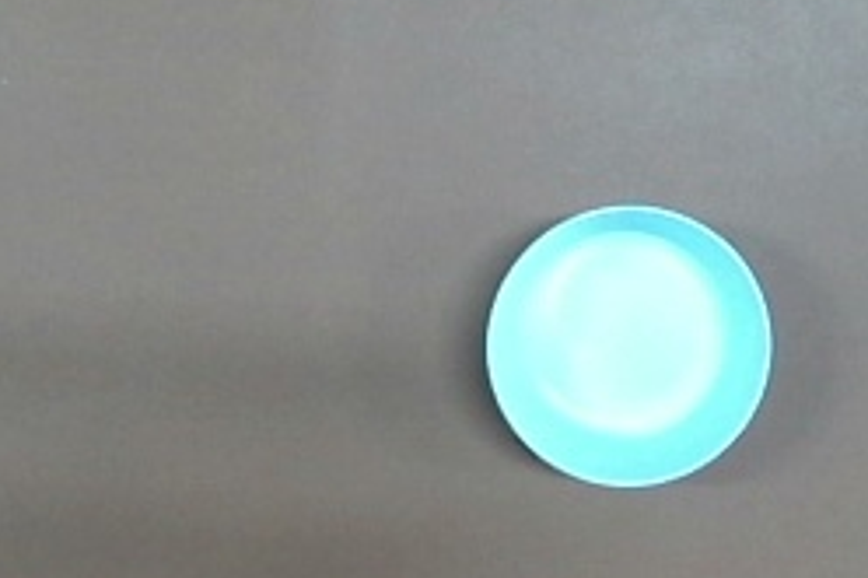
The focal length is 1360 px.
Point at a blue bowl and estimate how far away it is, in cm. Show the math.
Position in the image: (631, 313)
Endpoints: (488, 346), (771, 346)
Apparent size = 771 - 488 = 283 px
Real size: about 12.2 cm
Depth = focal length * real size / apparent size = 1360 * 12.2 / 283 = 58.6 cm
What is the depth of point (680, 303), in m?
0.60
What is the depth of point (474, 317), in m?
0.62
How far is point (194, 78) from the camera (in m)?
0.60
